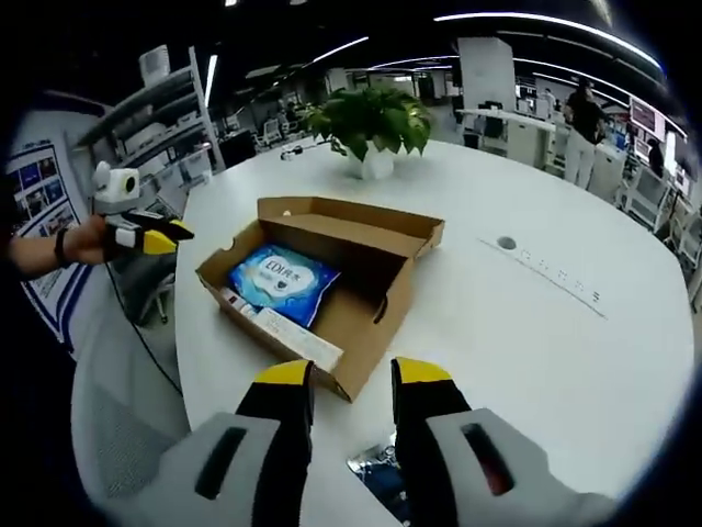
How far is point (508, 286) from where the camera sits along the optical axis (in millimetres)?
296

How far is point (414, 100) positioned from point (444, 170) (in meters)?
0.25

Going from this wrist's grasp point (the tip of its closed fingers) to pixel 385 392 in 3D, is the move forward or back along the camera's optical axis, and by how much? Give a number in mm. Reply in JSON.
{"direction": "forward", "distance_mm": 97}

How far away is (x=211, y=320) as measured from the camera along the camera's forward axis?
34.7 centimetres

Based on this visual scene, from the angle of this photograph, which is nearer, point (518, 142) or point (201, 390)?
point (201, 390)

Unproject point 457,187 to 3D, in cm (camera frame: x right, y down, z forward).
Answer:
(28.8, -19.7, 56.3)

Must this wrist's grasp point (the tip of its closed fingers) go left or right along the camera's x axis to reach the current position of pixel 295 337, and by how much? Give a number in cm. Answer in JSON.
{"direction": "left", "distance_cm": 7.0}

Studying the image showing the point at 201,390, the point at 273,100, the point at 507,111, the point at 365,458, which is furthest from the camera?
the point at 273,100

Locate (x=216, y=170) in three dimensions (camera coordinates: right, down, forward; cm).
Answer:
(-127.0, -83.3, 178.7)

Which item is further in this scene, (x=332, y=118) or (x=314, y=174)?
(x=314, y=174)

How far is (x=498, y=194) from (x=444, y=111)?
514.2 cm

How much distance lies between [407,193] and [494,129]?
4090 mm

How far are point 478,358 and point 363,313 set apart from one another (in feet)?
0.54

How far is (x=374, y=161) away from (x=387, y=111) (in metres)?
0.17

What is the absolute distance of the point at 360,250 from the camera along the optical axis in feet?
0.96

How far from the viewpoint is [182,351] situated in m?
0.30

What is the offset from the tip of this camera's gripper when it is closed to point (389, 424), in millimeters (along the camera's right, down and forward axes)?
(28, 117, 67)

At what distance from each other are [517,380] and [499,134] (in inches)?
175.19

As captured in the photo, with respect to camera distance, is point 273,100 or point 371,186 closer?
point 371,186

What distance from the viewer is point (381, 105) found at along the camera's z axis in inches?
19.78

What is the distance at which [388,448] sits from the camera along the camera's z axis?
0.561 ft

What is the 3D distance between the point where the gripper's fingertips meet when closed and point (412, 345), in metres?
0.16

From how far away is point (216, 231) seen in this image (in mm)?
619

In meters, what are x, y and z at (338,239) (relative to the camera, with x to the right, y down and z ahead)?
(-0.018, -0.026, 0.305)

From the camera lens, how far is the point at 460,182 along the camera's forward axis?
58.5 cm

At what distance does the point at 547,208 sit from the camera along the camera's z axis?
0.43 metres

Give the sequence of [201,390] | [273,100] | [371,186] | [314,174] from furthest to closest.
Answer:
[273,100] → [314,174] → [371,186] → [201,390]
